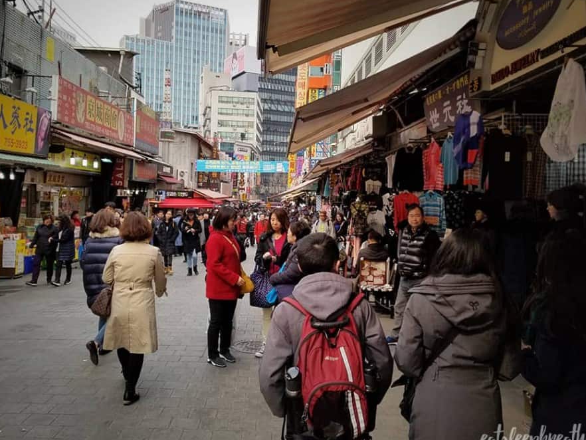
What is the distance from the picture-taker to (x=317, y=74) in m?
30.0

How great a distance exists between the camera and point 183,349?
6375 millimetres

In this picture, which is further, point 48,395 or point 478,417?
point 48,395

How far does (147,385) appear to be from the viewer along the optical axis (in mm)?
5075

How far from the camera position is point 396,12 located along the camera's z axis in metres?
3.17

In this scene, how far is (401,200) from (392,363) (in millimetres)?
4997

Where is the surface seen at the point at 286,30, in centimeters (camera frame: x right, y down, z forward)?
(-5, -145, 340)

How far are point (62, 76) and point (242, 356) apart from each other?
14.3 meters

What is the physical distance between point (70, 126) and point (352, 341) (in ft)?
46.7

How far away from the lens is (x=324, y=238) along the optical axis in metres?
2.75

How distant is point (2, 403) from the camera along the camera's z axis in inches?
176

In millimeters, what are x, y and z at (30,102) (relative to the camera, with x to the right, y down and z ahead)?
(-8149, -3650, 13886)

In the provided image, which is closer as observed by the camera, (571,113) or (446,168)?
(571,113)

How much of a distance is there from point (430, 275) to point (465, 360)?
486 mm

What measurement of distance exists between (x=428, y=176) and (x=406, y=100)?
2.65 metres

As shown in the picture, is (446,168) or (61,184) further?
(61,184)

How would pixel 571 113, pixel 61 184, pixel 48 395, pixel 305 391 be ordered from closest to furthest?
pixel 305 391, pixel 571 113, pixel 48 395, pixel 61 184

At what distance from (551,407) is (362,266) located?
5763 mm

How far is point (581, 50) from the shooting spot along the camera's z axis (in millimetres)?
3196

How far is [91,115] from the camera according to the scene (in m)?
15.3

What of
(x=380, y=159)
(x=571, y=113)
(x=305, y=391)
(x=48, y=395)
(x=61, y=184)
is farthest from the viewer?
(x=61, y=184)

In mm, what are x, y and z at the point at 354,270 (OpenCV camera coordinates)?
(1236, 1017, 9083)

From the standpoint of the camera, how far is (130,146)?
19419 mm
